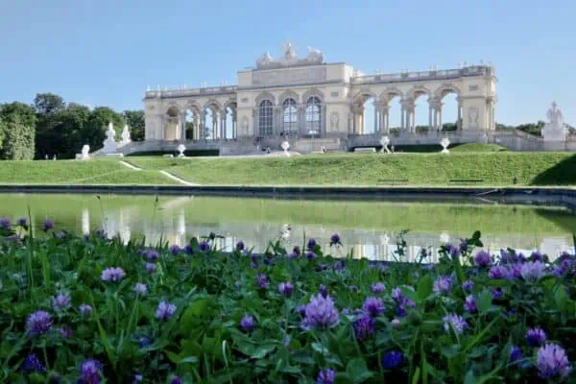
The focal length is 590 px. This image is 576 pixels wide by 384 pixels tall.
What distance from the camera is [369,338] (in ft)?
6.62

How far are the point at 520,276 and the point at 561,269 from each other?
0.66 meters

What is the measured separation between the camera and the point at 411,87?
55.2m

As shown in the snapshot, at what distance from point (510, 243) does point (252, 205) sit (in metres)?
10.5

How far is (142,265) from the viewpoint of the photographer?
3598mm

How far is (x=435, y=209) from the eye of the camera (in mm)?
17500

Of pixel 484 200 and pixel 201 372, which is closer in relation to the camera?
pixel 201 372

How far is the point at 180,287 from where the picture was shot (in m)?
2.99

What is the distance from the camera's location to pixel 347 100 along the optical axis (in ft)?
190

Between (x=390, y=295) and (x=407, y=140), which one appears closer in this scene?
(x=390, y=295)

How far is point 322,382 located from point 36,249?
3.01 m

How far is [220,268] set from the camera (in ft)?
12.0

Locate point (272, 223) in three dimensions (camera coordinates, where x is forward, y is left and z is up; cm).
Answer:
(1353, 36, -72)

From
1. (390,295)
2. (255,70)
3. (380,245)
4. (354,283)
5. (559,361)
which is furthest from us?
(255,70)

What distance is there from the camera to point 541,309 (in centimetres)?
225

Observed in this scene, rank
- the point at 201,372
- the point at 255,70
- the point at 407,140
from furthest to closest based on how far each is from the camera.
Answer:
the point at 255,70, the point at 407,140, the point at 201,372

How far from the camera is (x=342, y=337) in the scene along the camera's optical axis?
2.01 meters

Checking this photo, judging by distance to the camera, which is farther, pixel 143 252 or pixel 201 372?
pixel 143 252

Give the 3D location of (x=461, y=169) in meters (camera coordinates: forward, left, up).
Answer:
(32.38, -9.54, 1.24)

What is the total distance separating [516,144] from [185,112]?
37.8 meters

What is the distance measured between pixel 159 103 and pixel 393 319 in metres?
68.3

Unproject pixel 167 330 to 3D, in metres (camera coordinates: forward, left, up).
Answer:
(2.04, 0.42, -0.48)

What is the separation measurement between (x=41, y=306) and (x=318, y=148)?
50.9 m
